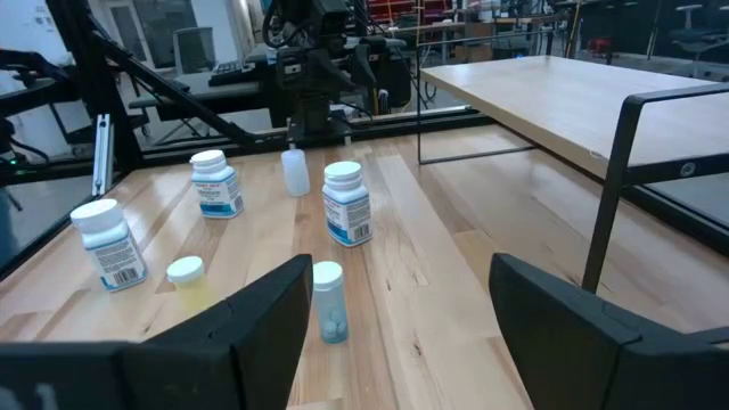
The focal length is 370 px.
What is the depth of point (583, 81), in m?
0.365
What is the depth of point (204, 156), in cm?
46.7
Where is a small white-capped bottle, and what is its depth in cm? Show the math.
Location: (213, 174)
Endpoints: (207, 150), (224, 218)
Size in pixels = sqrt((224 - 207)^2 + (218 - 150)^2) = 70 px
True size: about 9.1 cm
Depth = focal length * true size / size in pixels = 370 * 9.1 / 70 = 48.1 cm
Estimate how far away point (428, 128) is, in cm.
74.6
